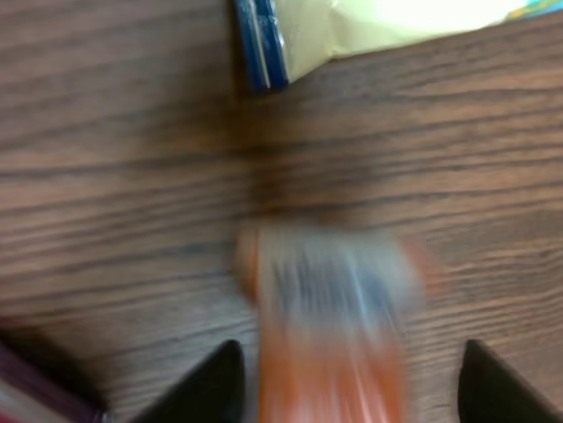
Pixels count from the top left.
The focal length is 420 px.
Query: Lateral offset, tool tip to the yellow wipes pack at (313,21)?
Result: 0.008 meters left
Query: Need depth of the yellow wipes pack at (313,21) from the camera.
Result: 0.111 meters
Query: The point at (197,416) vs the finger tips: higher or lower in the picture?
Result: lower
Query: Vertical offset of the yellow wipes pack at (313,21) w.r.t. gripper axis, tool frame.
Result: 0.069 meters up
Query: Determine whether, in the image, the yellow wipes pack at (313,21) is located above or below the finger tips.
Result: above
